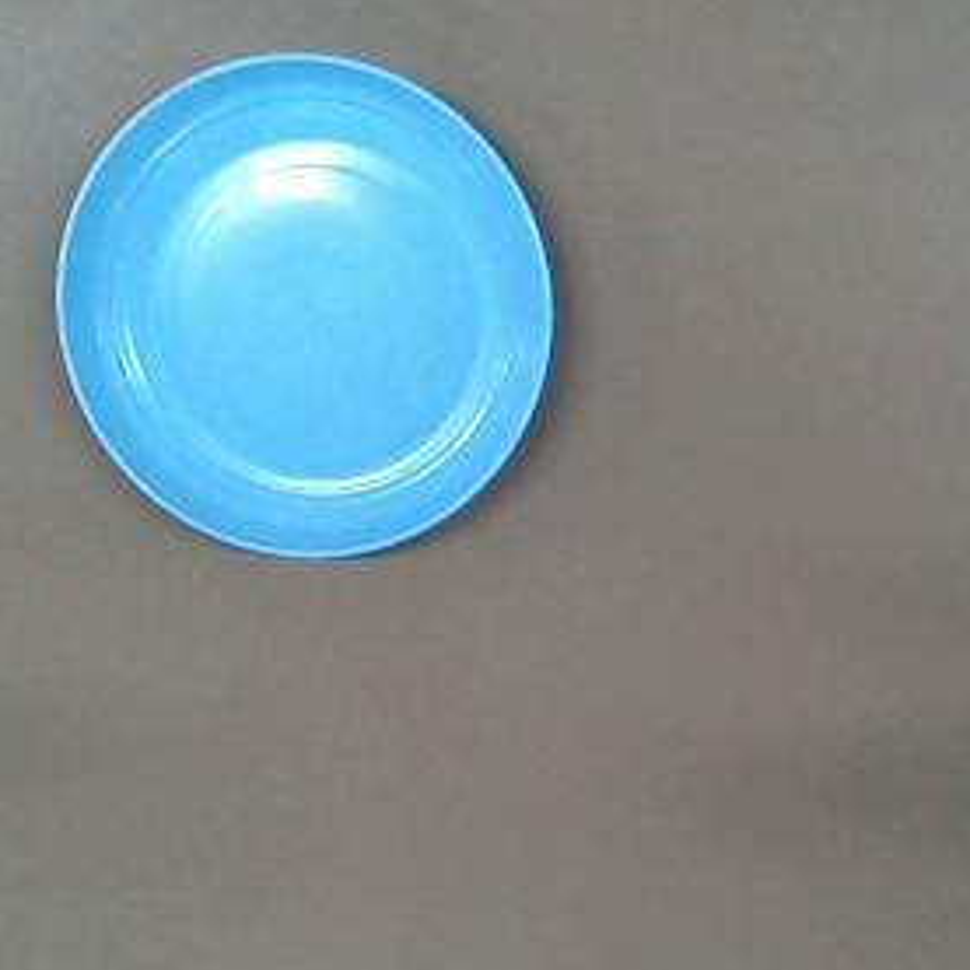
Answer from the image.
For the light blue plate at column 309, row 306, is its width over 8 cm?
yes
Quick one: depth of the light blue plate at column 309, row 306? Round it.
0.56 m
